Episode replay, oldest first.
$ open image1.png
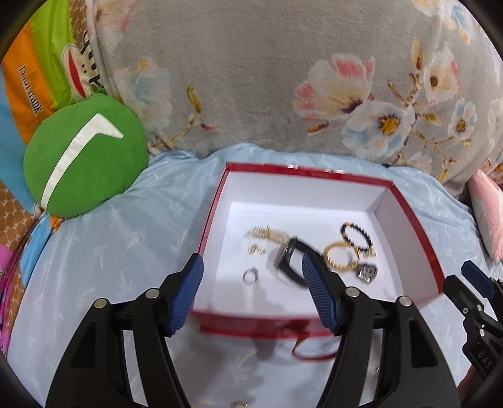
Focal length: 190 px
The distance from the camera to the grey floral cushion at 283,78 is 13 in.
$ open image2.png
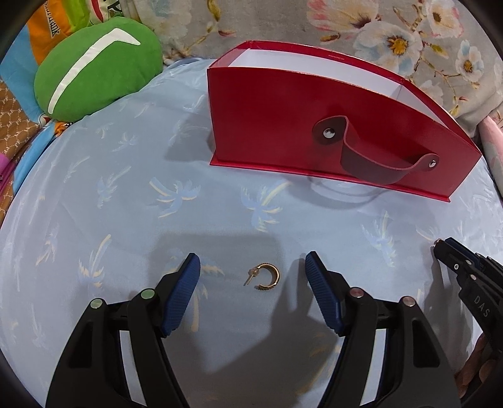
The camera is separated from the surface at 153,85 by 13 in.
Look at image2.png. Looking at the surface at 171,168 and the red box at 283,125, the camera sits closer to the red box at 283,125.
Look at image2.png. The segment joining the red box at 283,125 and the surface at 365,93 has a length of 3 in.
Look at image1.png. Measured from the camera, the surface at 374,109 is 14 in away.
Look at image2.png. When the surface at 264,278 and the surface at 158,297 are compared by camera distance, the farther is the surface at 264,278.
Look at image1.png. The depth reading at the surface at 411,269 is 9 in.
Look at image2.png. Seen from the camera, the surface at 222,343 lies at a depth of 4 in.
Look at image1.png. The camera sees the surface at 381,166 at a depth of 18 in.
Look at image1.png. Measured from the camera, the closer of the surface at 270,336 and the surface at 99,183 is the surface at 270,336.
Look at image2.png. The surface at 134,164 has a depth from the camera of 7 in.
